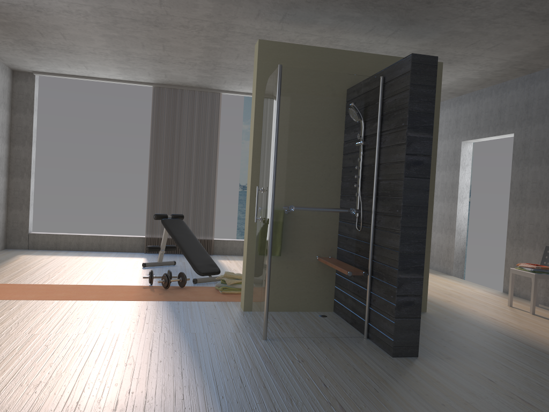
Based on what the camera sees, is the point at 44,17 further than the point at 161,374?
Yes

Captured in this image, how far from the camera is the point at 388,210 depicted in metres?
3.54

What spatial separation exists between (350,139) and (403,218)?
76cm

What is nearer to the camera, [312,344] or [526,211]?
[312,344]

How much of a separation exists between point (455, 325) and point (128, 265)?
4.28 m

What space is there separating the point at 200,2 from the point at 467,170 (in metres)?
4.87

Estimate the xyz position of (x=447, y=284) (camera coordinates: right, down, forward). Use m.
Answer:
(2.37, 1.07, 6.51)

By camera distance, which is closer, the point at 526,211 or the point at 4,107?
the point at 526,211

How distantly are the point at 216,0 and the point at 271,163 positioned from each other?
1.63m

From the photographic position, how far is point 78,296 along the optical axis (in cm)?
461

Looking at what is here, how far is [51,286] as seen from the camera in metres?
5.01

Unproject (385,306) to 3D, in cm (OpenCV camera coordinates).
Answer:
(82, 74, 352)

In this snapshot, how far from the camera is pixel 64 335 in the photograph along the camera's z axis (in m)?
3.45

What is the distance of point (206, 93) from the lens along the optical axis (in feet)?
26.0

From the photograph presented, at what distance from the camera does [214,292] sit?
204 inches

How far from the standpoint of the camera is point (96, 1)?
4330mm

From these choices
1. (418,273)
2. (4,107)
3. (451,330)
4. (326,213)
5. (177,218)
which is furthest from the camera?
(4,107)

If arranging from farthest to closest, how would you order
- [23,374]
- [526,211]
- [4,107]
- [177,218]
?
[4,107] → [177,218] → [526,211] → [23,374]

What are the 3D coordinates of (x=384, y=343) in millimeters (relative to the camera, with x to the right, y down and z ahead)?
(809, 1010, 3507)

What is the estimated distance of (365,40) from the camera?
4.98m

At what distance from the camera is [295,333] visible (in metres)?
3.65

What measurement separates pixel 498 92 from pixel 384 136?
3.66 m

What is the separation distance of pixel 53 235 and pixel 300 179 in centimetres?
546
